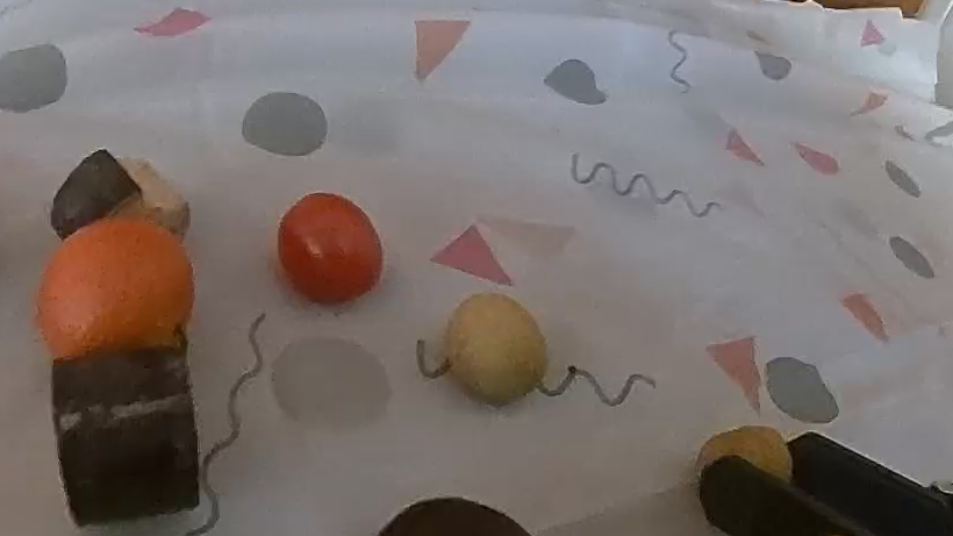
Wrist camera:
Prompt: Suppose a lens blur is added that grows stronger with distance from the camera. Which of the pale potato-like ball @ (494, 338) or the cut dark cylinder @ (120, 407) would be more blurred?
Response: the pale potato-like ball

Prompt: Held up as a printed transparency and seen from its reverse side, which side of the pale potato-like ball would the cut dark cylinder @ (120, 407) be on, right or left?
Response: right

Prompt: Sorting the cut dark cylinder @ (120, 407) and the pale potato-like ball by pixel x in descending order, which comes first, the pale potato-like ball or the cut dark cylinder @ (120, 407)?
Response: the pale potato-like ball

